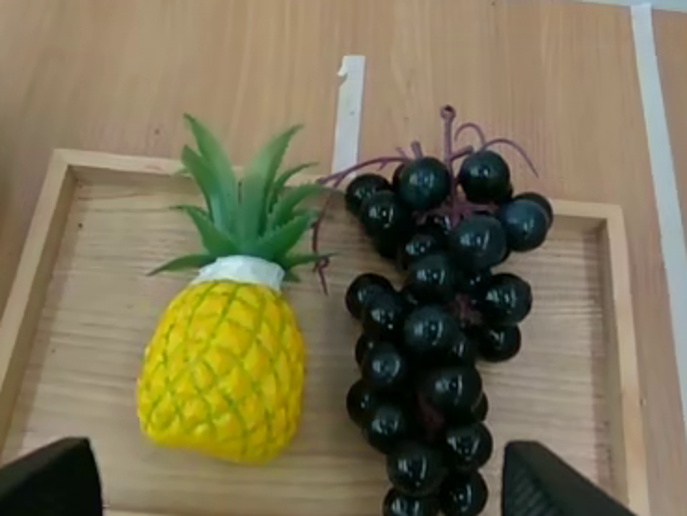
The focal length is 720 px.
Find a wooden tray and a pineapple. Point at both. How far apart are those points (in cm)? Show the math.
Wooden tray: pixel (86, 306), depth: about 31.2 cm
Pineapple: pixel (222, 362), depth: about 24.7 cm
Offset in the image plane: about 7.6 cm
Depth offset = 31.2 - 24.7 = 6.5 cm
Distance = sqrt(offset in the image plane^2 + depth offset^2) = sqrt(7.6^2 + 6.5^2) = 10.0 cm
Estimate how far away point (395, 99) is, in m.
0.38
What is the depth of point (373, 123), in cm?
37.3
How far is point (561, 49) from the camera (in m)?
0.40
